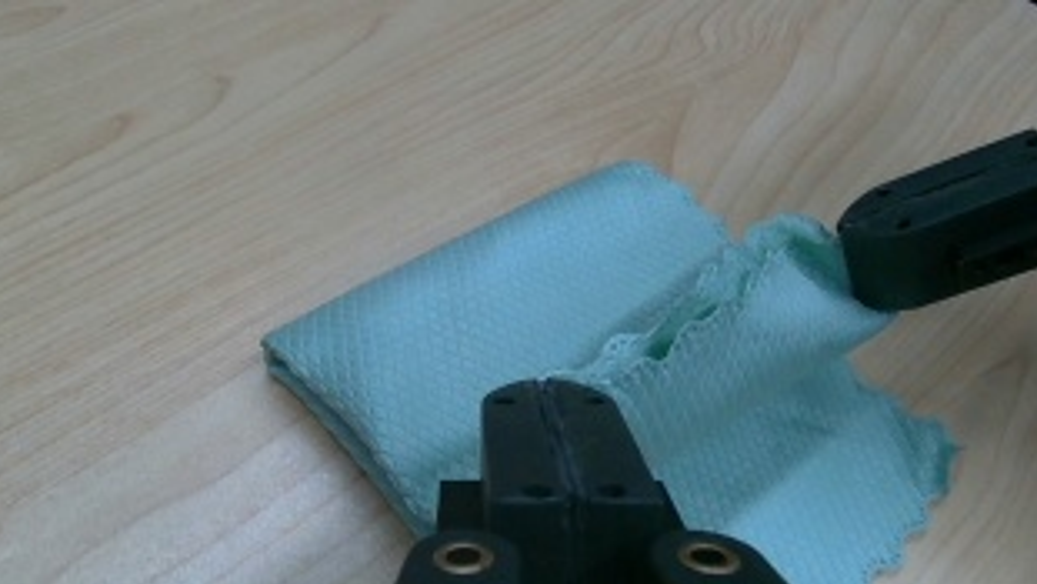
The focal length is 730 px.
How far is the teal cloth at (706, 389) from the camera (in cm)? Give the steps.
Physical size ≈ 16.2 cm
Edges: (333, 301), (952, 448)
Size in the image = √((952 - 333)² + (448 - 301)²) = 636 px
Depth = focal length · physical size / size in the image = 730 · 16.2 / 636 = 18.6 cm
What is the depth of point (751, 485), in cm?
17.1
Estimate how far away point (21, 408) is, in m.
0.158
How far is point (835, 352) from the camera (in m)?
0.157
